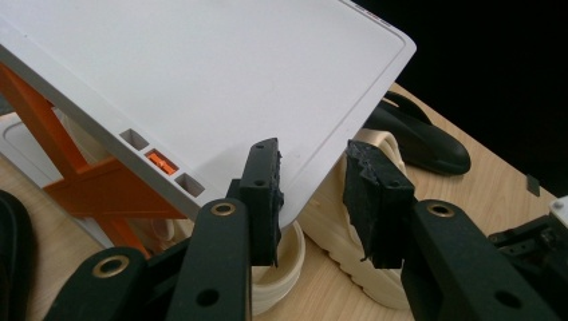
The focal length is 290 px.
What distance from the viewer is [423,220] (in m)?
0.068

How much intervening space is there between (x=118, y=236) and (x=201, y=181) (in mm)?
118

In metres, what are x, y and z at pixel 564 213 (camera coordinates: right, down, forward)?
(0.210, 0.040, 0.215)

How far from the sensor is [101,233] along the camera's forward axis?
8.95 inches

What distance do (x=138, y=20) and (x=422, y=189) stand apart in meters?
0.382

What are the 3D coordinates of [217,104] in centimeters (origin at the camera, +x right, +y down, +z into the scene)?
(-2.9, -2.5, 13.2)

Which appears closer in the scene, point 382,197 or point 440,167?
point 382,197

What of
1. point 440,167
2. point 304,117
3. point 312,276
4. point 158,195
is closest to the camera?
point 158,195

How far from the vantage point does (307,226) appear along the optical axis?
279mm

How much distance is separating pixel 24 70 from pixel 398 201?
0.464 feet

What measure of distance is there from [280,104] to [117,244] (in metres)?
0.143

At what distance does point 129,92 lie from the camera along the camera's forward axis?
119 millimetres

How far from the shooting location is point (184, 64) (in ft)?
0.463

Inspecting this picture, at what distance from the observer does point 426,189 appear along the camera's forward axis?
1.315 feet

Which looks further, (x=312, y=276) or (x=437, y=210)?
(x=312, y=276)

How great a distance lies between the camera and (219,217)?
68 mm

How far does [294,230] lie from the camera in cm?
22.6

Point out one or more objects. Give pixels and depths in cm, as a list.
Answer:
- shelf (202, 87): 13.6 cm
